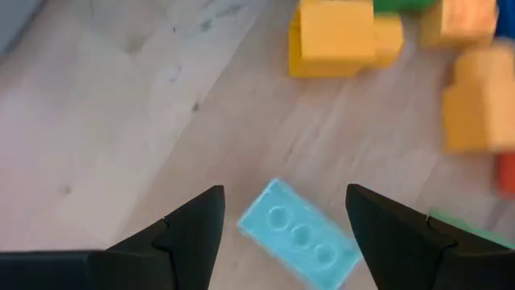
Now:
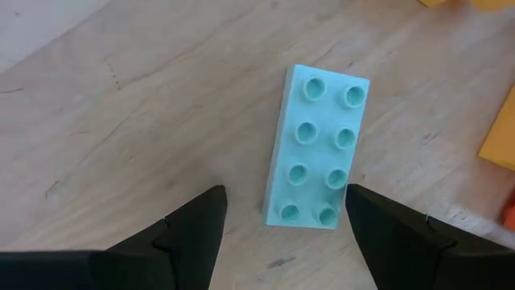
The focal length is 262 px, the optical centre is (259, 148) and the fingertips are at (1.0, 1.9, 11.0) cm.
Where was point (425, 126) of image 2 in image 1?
[393, 150]
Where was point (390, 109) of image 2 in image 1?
[359, 149]
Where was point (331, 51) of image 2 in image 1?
[298, 136]
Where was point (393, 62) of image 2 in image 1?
[343, 118]
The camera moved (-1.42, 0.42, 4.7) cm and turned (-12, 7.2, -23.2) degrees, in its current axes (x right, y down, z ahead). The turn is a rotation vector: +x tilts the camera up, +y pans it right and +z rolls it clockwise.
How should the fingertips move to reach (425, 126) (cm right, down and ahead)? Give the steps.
In image 1: (393, 150)
Lens distortion: small
With the camera's turn undone = (393, 150) rotated by (12, -7.2, 23.2) degrees = (354, 141)
Shift in x = 354 - 425 = -71 px
Pixels from centre = 354 - 259 = 95 px
Depth = (focal length * move right - pixels from centre * move ahead) / shift = (262 * (-1.42) - 95 * 4.7) / (-71) = (-372.04 - 446.5) / (-71) = -818.54 / (-71) = 11.5 cm
Right of the camera = (x - centre x) * depth / focal length = (425 - 259) * 11.5 / 262 = 7.3 cm
Down from the camera = (y - centre y) * depth / focal length = (126 - 148) * 11.5 / 262 = -1.0 cm
From the fingertips = (right, down, depth) - fingertips = (7.3, -1.0, 11.5) - (1.0, 1.9, 11.0) = (6.3, -2.9, 0.5) cm
Would the fingertips close on that exact spot? no
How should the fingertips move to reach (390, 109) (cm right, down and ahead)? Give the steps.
In image 1: (359, 149)
Lens distortion: small
With the camera's turn undone = (359, 149) rotated by (12, -7.2, 23.2) degrees = (327, 128)
Shift in x = 327 - 390 = -63 px
Pixels from centre = 327 - 259 = 68 px
Depth = (focal length * move right - pixels from centre * move ahead) / shift = (262 * (-1.42) - 68 * 4.7) / (-63) = (-372.04 - 319.6) / (-63) = -691.64 / (-63) = 11.0 cm
Right of the camera = (x - centre x) * depth / focal length = (390 - 259) * 11.0 / 262 = 5.5 cm
Down from the camera = (y - centre y) * depth / focal length = (109 - 148) * 11.0 / 262 = -1.6 cm
From the fingertips = (right, down, depth) - fingertips = (5.5, -1.6, 11.0) - (1.0, 1.9, 11.0) = (4.5, -3.5, 0.0) cm
Would the fingertips close on that exact spot? no
